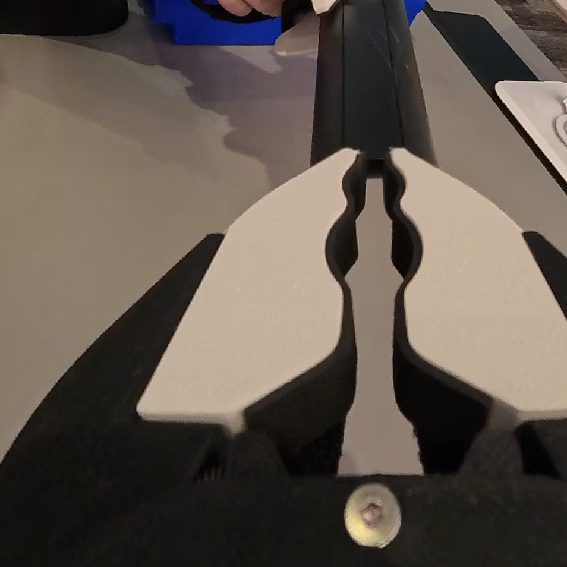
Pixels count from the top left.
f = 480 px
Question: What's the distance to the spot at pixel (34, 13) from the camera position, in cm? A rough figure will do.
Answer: 39 cm

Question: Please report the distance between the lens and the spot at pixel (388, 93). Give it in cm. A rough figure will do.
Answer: 16 cm

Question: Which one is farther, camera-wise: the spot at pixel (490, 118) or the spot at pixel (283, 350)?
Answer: the spot at pixel (490, 118)

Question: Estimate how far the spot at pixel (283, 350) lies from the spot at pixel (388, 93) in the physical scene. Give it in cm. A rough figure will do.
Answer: 12 cm

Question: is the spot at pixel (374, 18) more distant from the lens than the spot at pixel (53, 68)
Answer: nope

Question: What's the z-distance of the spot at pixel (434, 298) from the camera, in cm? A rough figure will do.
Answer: 8 cm

